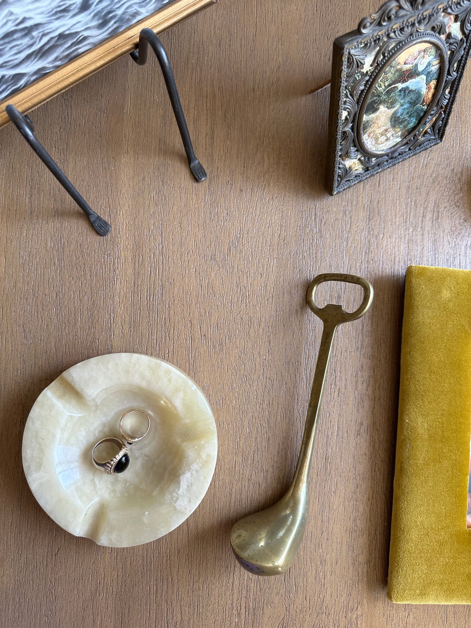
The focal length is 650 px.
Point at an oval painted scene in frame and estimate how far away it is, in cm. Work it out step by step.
Pixel: (400, 96)
Endpoints: (368, 151), (433, 42)
Span in pixels = √((433 - 368)² + (151 - 42)²) = 127 px
Physical span ≈ 7.1 cm
Distance = focal length · physical span / span in pixels = 650 · 7.1 / 127 = 36.3 cm
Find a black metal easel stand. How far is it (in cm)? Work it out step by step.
Pixel: (177, 111)
Endpoints: (52, 173), (175, 85)
Span in pixels = √((175 - 52)² + (173 - 85)²) = 151 px
Physical span ≈ 8.2 cm
Distance = focal length · physical span / span in pixels = 650 · 8.2 / 151 = 35.3 cm
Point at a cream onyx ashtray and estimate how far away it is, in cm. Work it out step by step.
Pixel: (149, 463)
Endpoints: (34, 495), (207, 402)
Span in pixels = √((207 - 34)² + (495 - 402)²) = 196 px
Physical span ≈ 11.5 cm
Distance = focal length · physical span / span in pixels = 650 · 11.5 / 196 = 38.1 cm
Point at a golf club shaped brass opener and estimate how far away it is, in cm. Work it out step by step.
Pixel: (291, 512)
Endpoints: (260, 575), (348, 275)
Span in pixels = √((348 - 260)² + (575 - 275)²) = 313 px
Physical span ≈ 18.4 cm
Distance = focal length · physical span / span in pixels = 650 · 18.4 / 313 = 38.2 cm
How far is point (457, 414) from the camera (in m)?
0.395
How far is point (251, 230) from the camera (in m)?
0.409
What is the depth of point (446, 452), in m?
0.394
